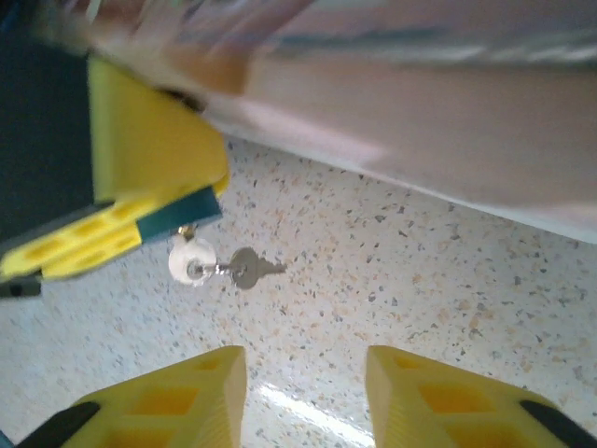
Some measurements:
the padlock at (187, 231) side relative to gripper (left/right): left
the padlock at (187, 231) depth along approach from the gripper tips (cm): 3.0
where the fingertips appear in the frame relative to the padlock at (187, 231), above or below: below
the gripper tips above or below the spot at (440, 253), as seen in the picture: below
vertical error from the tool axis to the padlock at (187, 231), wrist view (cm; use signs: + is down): -2.3
